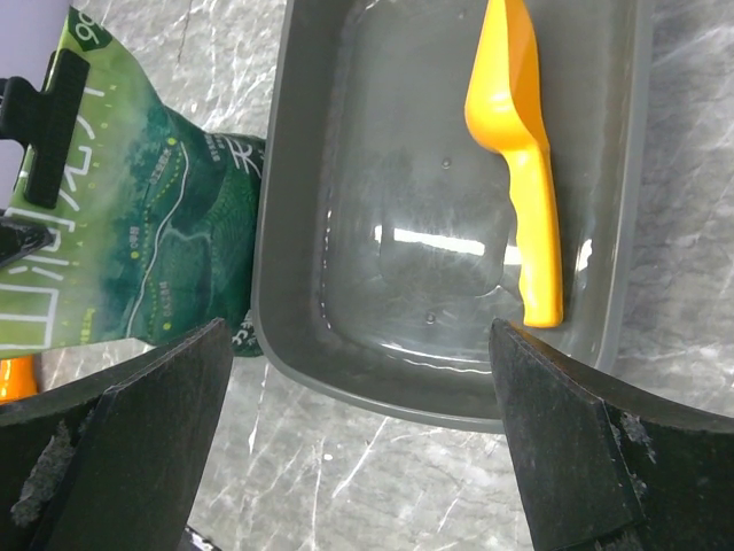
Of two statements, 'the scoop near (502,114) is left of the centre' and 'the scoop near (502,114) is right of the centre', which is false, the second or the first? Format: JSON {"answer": "the first"}
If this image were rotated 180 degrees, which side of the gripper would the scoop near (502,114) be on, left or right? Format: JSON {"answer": "left"}
